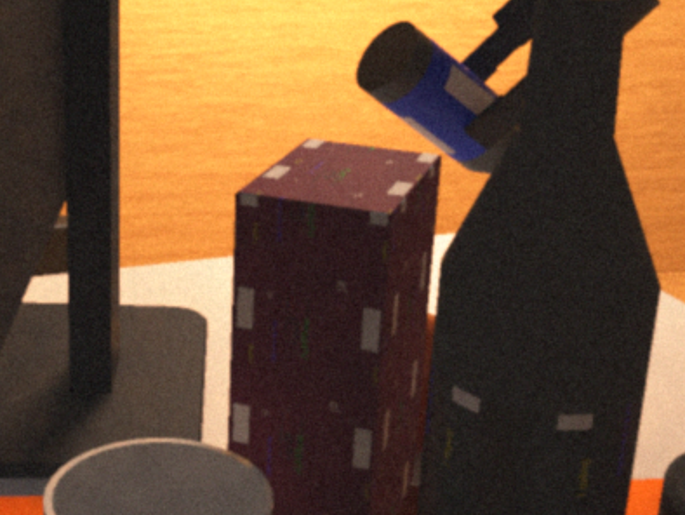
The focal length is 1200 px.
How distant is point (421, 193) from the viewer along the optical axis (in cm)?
55.1

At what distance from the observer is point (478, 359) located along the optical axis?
410mm

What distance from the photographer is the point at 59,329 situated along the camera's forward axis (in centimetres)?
78.3

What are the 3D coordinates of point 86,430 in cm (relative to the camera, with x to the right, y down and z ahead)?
(-14.2, 9.6, 66.0)

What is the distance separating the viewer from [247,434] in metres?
0.55

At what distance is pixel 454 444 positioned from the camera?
427mm

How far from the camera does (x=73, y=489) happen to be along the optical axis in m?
0.47

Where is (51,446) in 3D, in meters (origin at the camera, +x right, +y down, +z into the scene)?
(-0.157, 0.102, 0.641)

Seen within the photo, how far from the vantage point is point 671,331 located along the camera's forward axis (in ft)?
2.86

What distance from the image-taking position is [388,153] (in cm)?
58.4

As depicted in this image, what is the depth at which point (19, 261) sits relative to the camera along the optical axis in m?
0.52
